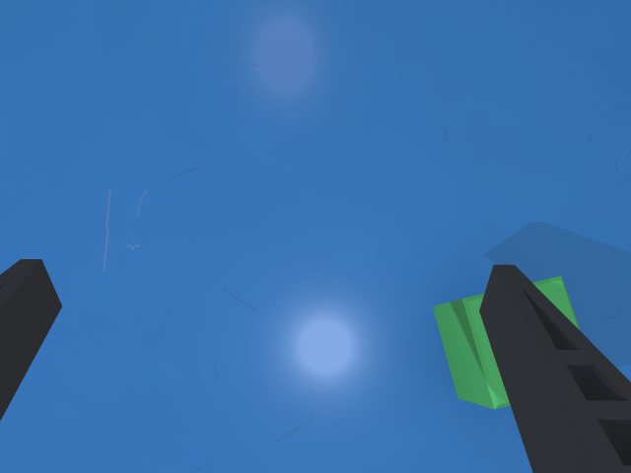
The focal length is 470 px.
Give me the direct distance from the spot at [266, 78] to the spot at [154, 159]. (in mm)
Approximately 60mm

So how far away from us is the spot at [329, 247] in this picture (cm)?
Approximately 19.1cm

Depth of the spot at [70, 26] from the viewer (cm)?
Approximately 20.9cm

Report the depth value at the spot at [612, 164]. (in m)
Approximately 0.207m

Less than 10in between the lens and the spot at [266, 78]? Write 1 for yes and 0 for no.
1

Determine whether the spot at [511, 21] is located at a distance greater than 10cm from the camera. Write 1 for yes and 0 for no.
1

